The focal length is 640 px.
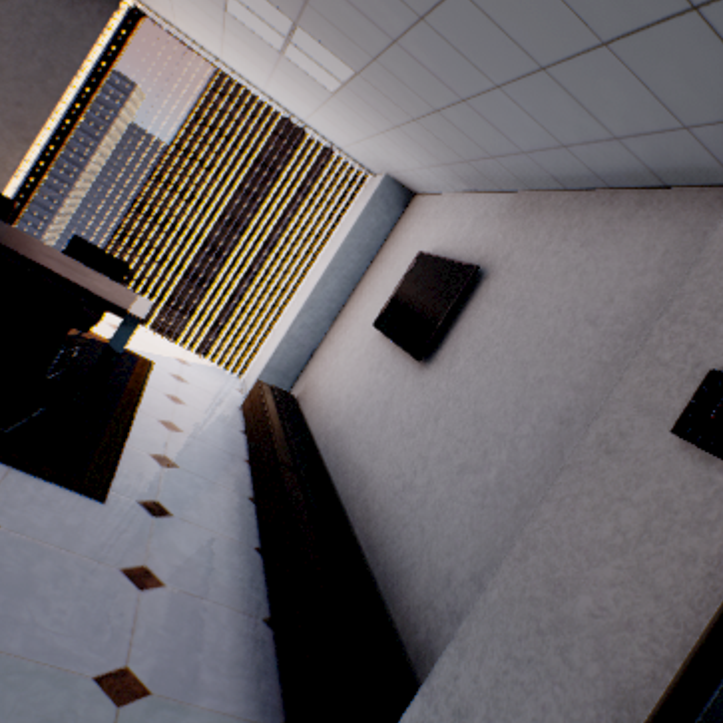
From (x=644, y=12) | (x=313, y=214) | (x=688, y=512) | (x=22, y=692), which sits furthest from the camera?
(x=313, y=214)

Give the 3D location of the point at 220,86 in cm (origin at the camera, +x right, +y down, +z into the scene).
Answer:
(-1212, -2443, 5943)

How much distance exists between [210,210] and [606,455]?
207 feet

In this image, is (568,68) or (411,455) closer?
(568,68)

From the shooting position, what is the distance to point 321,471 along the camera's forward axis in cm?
509

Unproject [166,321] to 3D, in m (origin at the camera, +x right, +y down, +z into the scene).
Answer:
(-17.77, -3.69, 63.21)

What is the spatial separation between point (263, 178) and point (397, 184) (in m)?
57.4

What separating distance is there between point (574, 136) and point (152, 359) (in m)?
5.02

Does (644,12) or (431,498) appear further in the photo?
(431,498)

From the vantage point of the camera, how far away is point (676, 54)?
210 cm

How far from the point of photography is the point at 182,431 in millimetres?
5406

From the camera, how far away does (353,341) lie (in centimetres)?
644

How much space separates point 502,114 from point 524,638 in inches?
112

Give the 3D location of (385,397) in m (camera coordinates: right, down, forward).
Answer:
(0.21, 0.28, 4.95)

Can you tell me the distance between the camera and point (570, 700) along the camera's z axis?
1610 mm

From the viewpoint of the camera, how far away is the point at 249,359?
8.36 m

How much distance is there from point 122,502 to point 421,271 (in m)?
2.94

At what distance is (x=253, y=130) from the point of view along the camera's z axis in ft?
199

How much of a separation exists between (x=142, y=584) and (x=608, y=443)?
231 centimetres

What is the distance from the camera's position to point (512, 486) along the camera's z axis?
296cm

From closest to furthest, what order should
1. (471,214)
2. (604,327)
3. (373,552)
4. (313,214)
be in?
(604,327), (373,552), (471,214), (313,214)

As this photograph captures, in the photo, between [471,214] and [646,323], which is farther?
[471,214]

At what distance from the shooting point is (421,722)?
2.09 m
